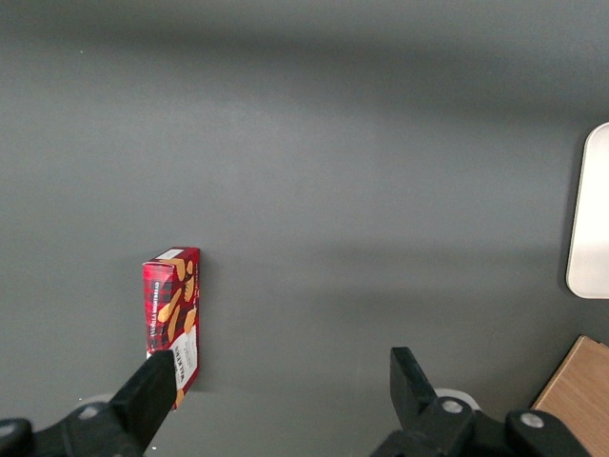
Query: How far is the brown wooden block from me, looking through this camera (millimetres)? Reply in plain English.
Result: Roughly 522 mm.
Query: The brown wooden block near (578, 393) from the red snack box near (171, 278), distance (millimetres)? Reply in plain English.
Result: roughly 585 mm
